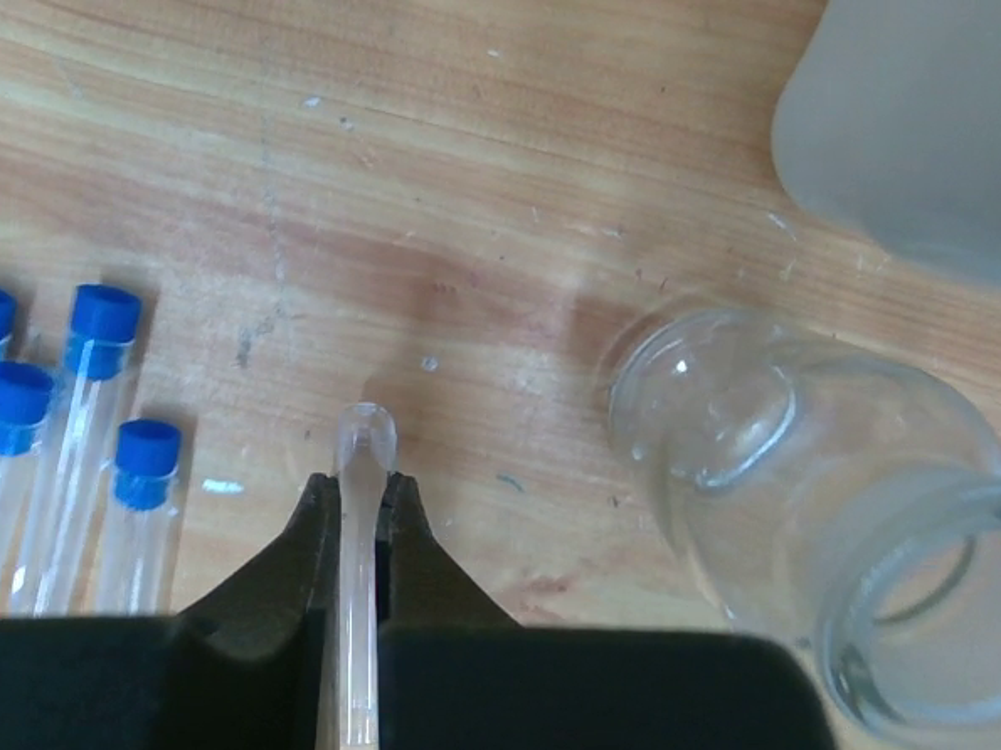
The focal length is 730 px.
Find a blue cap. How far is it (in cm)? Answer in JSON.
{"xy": [15, 396], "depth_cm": 14.5}
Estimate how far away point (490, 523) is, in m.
0.163
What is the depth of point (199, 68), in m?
0.137
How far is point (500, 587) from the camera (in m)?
0.167
